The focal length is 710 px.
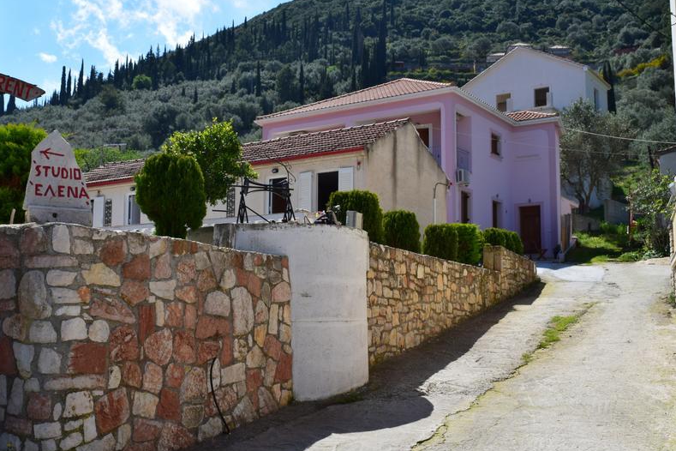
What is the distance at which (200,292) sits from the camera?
283 inches

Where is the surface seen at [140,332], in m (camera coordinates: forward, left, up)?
(6.36, 1.78, -0.96)

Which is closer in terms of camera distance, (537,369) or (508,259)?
(537,369)

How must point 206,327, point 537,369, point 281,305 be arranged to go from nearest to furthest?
1. point 206,327
2. point 281,305
3. point 537,369

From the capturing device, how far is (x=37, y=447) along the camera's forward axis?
18.1ft

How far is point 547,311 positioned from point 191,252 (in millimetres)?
11537

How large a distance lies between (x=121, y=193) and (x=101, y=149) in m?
23.9

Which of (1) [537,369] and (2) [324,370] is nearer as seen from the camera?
(2) [324,370]

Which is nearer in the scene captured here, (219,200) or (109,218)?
(219,200)

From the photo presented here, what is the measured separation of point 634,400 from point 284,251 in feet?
15.8

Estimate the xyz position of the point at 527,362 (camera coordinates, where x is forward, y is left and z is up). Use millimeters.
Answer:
(11764, -3118, -2252)

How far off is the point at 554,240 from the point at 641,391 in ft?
74.6

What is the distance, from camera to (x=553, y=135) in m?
32.2

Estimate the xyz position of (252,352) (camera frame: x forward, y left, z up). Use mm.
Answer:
(8053, 975, -1447)

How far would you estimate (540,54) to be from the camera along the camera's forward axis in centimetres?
4306

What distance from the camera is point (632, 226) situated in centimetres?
3130

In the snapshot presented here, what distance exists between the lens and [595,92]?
44824 millimetres

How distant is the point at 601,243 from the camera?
1283 inches

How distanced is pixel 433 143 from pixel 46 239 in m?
23.8

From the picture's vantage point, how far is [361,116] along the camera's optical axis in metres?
29.3

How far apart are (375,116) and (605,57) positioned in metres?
55.8

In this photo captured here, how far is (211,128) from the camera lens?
2015cm

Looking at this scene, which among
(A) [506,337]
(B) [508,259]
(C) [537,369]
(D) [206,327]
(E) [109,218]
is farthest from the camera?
(E) [109,218]
